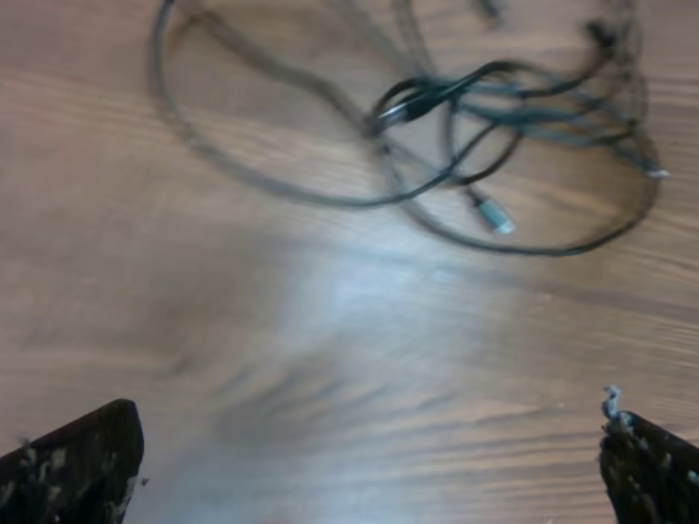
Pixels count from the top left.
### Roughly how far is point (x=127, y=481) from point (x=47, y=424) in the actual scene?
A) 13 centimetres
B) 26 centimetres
B) 26 centimetres

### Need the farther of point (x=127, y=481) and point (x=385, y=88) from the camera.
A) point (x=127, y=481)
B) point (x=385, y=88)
B) point (x=385, y=88)

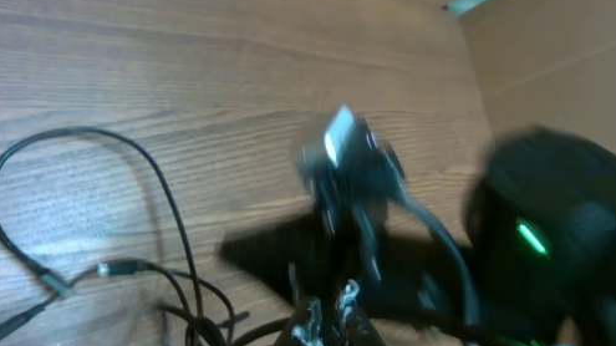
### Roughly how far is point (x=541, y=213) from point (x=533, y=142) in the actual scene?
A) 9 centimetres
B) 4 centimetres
B) 4 centimetres

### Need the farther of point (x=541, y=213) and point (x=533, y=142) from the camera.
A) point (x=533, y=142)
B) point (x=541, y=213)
A) point (x=533, y=142)

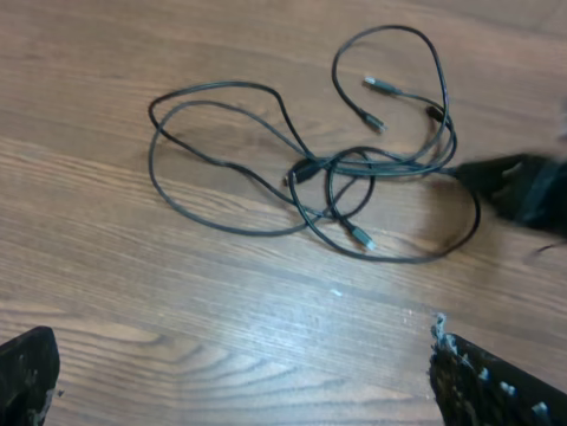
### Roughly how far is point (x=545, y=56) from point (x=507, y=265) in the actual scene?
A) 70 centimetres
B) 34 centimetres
B) 34 centimetres

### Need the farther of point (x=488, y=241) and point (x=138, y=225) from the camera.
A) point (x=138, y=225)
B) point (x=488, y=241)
B) point (x=488, y=241)

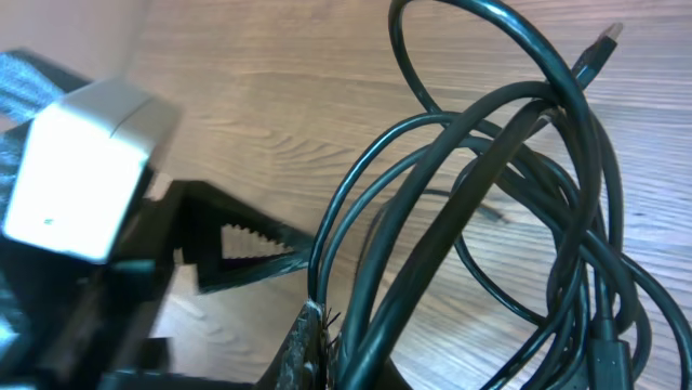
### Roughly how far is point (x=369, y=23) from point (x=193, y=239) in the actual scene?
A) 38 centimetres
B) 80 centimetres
A) 38 centimetres

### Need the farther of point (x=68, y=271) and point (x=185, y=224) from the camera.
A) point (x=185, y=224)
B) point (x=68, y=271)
A) point (x=185, y=224)

